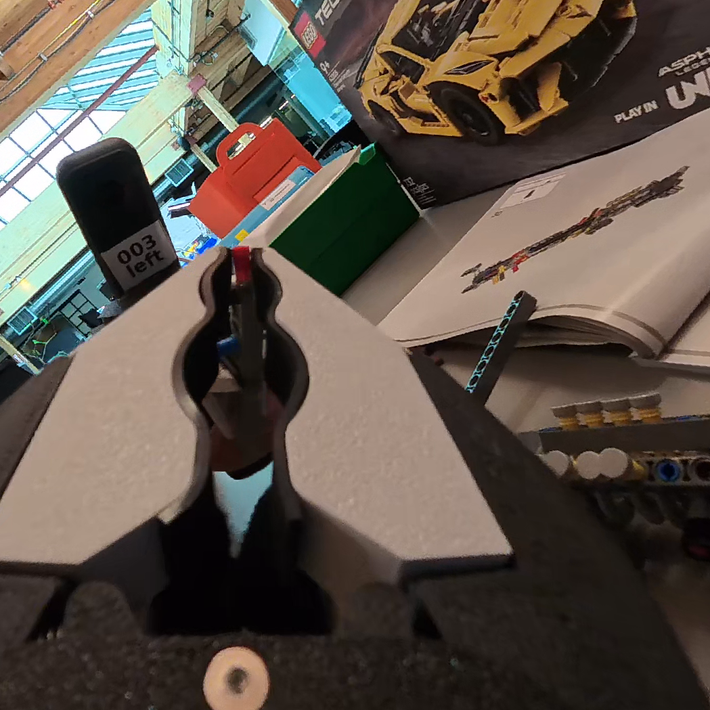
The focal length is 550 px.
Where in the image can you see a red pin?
(241, 264)

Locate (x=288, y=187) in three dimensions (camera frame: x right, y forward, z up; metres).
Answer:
(-0.187, 1.372, 0.439)

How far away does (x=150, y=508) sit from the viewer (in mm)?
67

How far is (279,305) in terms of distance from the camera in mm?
108

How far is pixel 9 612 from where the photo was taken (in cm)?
5.5

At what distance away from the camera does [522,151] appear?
48.5 centimetres

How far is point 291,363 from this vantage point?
9.9 centimetres

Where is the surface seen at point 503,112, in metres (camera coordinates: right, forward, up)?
(0.114, 0.464, 0.201)

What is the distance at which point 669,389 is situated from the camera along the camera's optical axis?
0.23m

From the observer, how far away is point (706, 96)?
1.168ft

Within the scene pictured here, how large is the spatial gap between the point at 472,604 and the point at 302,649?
0.02 m

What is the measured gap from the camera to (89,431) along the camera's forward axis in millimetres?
75
